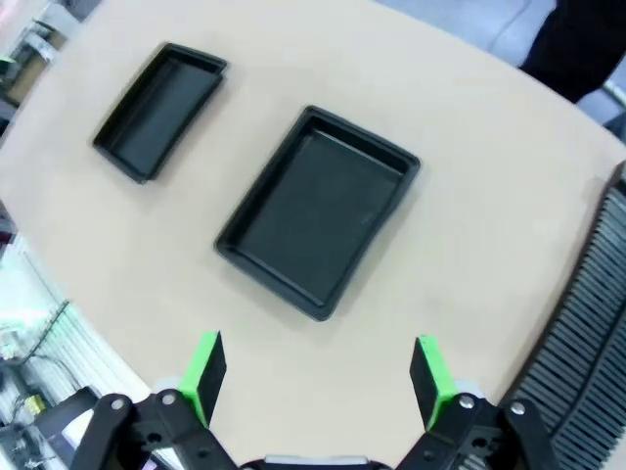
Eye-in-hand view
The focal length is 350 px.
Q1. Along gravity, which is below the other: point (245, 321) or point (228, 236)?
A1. point (245, 321)

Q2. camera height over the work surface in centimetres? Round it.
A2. 36 cm

